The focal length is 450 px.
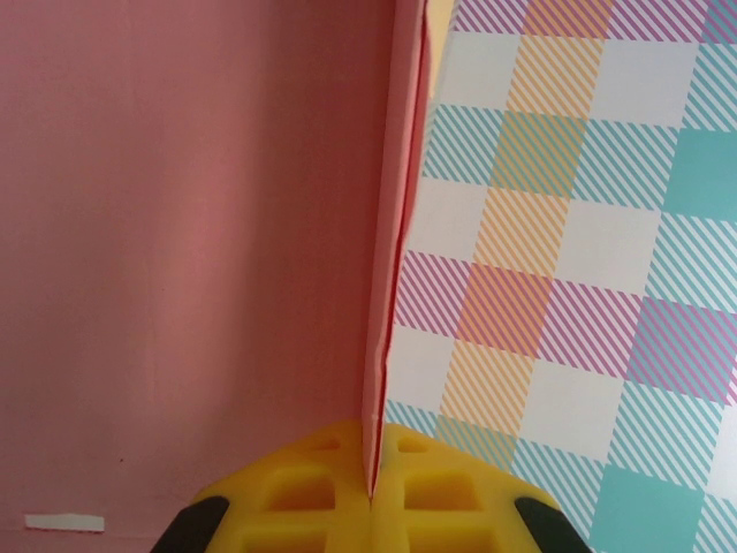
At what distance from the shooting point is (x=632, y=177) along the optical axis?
0.466m

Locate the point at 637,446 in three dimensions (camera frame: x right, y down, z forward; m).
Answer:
(0.278, 0.170, 0.454)

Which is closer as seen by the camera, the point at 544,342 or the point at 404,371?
the point at 544,342

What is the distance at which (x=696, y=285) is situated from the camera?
44.6 centimetres

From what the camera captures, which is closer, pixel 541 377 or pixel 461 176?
pixel 541 377

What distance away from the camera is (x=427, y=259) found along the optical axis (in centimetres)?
52.3

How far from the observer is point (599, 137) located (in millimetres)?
477

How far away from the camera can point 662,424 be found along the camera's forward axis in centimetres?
44.8

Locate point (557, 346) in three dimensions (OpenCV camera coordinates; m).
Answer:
(0.207, 0.072, 0.479)

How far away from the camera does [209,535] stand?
0.181ft

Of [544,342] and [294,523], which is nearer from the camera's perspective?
[294,523]

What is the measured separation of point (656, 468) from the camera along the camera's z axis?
0.448m

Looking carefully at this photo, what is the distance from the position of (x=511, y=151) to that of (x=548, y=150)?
3.8 centimetres

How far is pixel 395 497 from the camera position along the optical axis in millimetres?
65

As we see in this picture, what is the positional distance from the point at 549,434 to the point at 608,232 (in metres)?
0.222

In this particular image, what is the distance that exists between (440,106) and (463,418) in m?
0.358

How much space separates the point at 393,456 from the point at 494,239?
457mm

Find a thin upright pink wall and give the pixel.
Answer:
(399,232)
